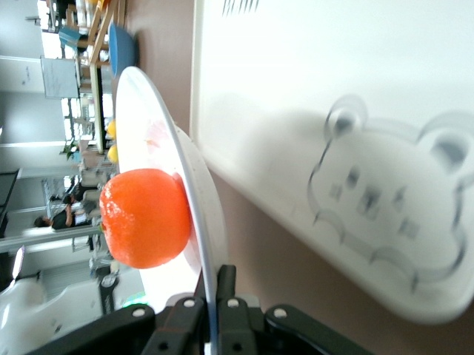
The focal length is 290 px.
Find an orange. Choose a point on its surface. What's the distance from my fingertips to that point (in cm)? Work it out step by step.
Where the fingertips would meet: at (220, 282), depth ≈ 16.4 cm
Orange: at (145, 214), depth ≈ 18.3 cm
Forward = object depth - fingertip depth = 18.3 - 16.4 = 1.9 cm
Right of the fingertips ≈ -4.9 cm
Down from the fingertips ≈ -3.7 cm
Straight-line distance = √(forward² + right² + down²) = √(1.9² + (-4.9)² + (-3.7)²) = 6.4 cm
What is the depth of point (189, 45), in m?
0.427
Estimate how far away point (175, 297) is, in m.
0.146
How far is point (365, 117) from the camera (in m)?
0.173
